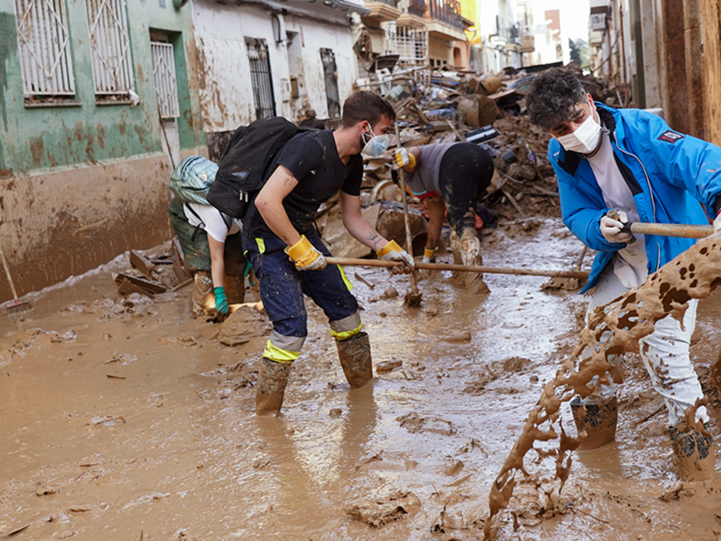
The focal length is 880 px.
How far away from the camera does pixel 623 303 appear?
9.62ft

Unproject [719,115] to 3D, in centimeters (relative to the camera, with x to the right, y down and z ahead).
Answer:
(224, -97, 532)

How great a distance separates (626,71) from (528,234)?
968 cm

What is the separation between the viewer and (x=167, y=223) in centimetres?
1125

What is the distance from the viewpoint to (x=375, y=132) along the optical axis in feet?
14.9

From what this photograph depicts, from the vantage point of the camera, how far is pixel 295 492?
3.63m

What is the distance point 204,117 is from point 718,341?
401 inches

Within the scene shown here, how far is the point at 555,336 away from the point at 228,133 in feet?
22.7

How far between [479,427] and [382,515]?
114cm

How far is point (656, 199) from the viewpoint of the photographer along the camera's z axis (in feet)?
10.8

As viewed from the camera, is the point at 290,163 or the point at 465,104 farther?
the point at 465,104

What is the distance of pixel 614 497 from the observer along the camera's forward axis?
10.4 ft

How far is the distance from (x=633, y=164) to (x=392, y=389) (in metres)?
2.17

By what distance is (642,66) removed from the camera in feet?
45.9

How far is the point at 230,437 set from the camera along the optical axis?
4.38 metres

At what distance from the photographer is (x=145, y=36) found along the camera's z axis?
37.5 feet

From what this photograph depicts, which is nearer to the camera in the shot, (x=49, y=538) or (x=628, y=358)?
(x=49, y=538)

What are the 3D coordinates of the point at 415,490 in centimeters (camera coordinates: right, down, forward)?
(22, 88, 351)

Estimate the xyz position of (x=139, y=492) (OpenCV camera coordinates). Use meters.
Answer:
(-0.91, 0.92, 3.77)

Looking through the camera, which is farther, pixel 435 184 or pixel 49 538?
pixel 435 184

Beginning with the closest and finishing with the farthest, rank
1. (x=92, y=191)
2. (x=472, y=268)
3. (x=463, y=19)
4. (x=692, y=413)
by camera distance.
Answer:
(x=692, y=413)
(x=472, y=268)
(x=92, y=191)
(x=463, y=19)

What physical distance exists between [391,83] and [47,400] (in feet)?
49.3

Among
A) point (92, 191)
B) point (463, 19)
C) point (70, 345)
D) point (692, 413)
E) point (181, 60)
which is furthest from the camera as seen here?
point (463, 19)
